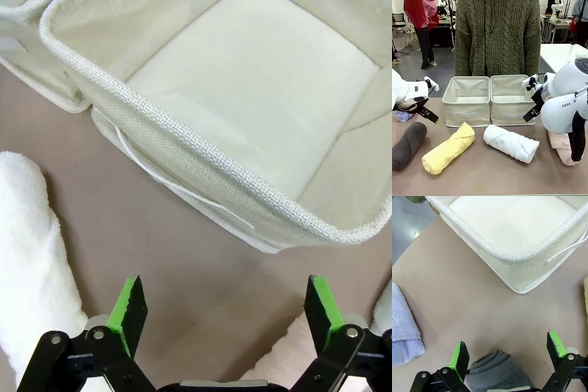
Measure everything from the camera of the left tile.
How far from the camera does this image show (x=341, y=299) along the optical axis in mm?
248

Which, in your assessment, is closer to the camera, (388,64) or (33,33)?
(33,33)

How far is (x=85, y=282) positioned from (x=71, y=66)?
0.591 ft

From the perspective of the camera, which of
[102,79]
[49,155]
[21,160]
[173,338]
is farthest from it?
[49,155]

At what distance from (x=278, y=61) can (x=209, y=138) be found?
11.9cm

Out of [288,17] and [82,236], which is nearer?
[82,236]

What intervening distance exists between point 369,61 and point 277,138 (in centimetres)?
17.7

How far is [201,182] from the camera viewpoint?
0.545 ft

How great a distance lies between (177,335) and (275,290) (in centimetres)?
9.5

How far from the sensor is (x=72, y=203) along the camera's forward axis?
0.251m

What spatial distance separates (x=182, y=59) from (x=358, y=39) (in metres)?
0.213

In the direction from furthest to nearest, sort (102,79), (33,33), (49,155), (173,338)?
1. (49,155)
2. (173,338)
3. (33,33)
4. (102,79)

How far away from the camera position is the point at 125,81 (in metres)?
0.267

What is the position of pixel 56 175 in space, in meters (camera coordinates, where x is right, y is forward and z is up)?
(-0.129, 0.255, 0.019)

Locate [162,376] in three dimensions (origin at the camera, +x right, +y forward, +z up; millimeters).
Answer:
(-33, 228, -159)

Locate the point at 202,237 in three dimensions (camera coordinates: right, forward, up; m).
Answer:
(0.005, 0.252, -0.035)

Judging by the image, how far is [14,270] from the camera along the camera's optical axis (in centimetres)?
16.9

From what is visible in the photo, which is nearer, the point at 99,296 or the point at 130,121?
the point at 130,121

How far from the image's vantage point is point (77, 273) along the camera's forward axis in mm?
241

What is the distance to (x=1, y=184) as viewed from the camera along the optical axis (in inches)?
7.00

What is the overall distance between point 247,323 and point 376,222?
164mm

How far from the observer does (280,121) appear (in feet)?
0.891

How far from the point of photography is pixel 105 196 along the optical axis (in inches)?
10.00
